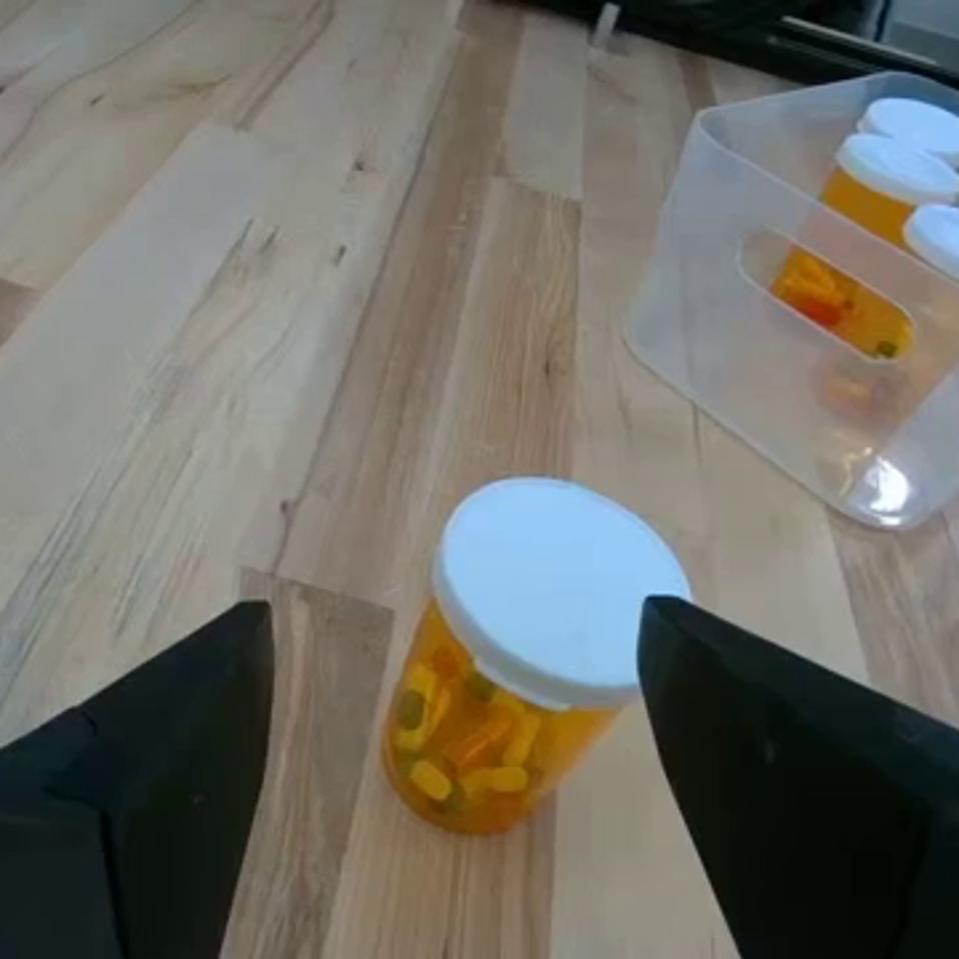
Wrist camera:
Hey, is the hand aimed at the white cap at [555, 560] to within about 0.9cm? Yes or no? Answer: no
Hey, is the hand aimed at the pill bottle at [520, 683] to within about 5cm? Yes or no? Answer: yes
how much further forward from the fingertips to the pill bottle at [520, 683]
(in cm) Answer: Approx. 3cm.
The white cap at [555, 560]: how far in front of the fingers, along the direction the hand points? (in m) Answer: Looks like 0.05m.
